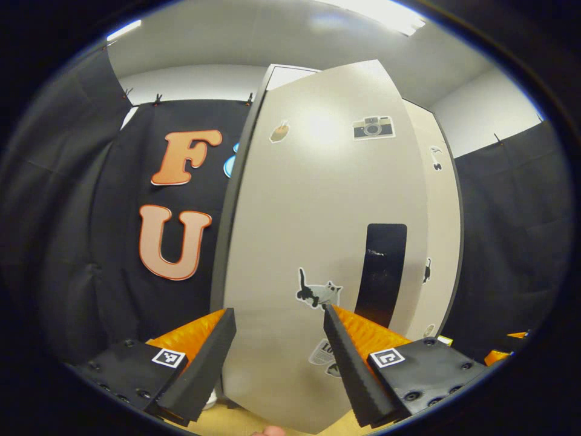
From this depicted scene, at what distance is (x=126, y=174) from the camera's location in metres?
0.603

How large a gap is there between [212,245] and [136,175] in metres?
0.507

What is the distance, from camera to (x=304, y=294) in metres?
0.190

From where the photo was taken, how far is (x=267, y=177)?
0.263 meters

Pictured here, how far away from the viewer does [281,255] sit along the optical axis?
0.722 feet

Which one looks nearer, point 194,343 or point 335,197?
point 194,343

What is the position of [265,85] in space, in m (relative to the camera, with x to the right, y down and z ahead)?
(-0.053, -0.352, 0.351)

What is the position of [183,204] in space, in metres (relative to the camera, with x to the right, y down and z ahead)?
(-0.413, -0.062, 0.663)

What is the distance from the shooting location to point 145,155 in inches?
25.82

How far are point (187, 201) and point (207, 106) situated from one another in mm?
599

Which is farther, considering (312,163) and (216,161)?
(216,161)

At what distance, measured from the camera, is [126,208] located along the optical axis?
60.5 cm

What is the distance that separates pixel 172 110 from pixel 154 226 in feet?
2.313

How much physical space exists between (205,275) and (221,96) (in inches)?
41.13

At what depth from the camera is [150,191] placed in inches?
25.11

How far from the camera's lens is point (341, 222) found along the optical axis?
0.618ft

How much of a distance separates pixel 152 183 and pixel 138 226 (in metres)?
0.213

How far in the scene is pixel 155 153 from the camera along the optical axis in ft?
2.194

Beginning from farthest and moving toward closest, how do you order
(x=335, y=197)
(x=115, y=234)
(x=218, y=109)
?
1. (x=218, y=109)
2. (x=115, y=234)
3. (x=335, y=197)

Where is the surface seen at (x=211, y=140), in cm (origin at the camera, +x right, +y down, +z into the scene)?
(-34.6, -39.3, 74.8)

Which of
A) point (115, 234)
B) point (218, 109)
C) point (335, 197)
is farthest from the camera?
point (218, 109)

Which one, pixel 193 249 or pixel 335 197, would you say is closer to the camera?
pixel 335 197

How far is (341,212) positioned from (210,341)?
0.550 ft
